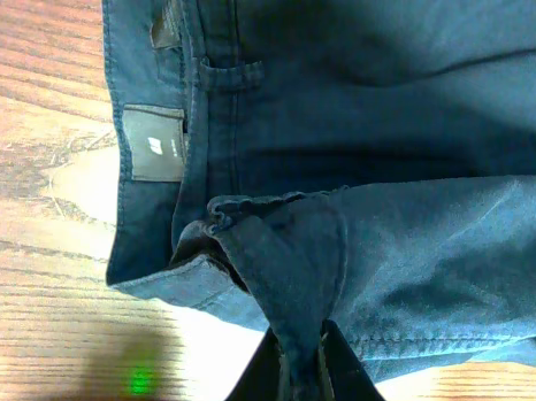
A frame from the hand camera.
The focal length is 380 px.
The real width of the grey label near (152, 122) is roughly 1.1 in.
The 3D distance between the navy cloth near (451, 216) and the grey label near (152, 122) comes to 6.4 in.
